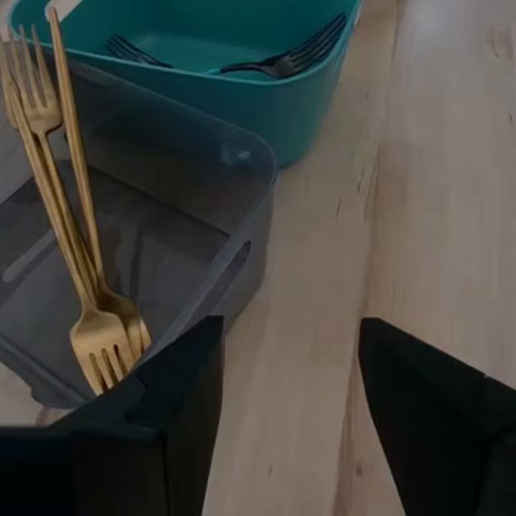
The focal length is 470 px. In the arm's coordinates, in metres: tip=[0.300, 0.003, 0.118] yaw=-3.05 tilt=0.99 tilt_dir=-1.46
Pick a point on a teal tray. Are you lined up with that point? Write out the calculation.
Teal tray: pixel (224, 99)
Going straight down, the gripper lands at: (289, 465)
Offset right in the image ≈ -0.028 m
Offset up in the image ≈ 0.160 m
Image right, in the arm's axes = (cos(yaw), sin(yaw)) = (cos(-3.05), sin(-3.05)) = (-0.996, -0.091)
Image up, in the arm's axes = (-sin(yaw), cos(yaw)) = (0.091, -0.996)
Move = offset right × image right + offset up × image up = -0.028 × (-0.996, -0.091) + 0.160 × (0.091, -0.996) = (0.042, -0.157) m
Target = tip + move = (0.300, 0.003) + (0.042, -0.157) = (0.342, -0.154) m
Distance to move = √(0.042² + (-0.157)²) = 0.163 m
Lined up (within 0.02 m)? 0.163 ≥ 0.02, so no
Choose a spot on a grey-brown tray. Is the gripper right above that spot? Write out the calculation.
Grey-brown tray: pixel (10, 245)
Going straight down, the gripper lands at: (289, 465)
Offset right in the image ≈ -0.160 m
Offset up in the image ≈ 0.122 m
Image right, in the arm's axes = (cos(yaw), sin(yaw)) = (cos(-3.05), sin(-3.05)) = (-0.996, -0.091)
Image up, in the arm's axes = (-sin(yaw), cos(yaw)) = (0.091, -0.996)
Move = offset right × image right + offset up × image up = -0.160 × (-0.996, -0.091) + 0.122 × (0.091, -0.996) = (0.170, -0.107) m
Target = tip + move = (0.300, 0.003) + (0.170, -0.107) = (0.470, -0.104) m
Distance to move = √(0.170² + (-0.107)²) = 0.201 m
Lined up (within 0.02 m)? 0.201 ≥ 0.02, so no
